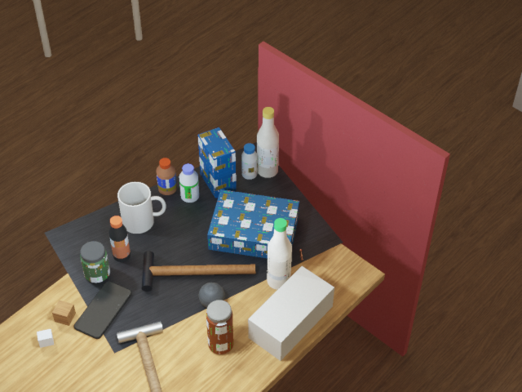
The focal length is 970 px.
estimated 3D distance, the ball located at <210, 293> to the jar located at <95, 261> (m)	0.30
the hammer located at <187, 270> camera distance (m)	2.49
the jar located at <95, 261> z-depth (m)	2.42
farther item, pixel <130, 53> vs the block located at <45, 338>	pixel <130, 53>
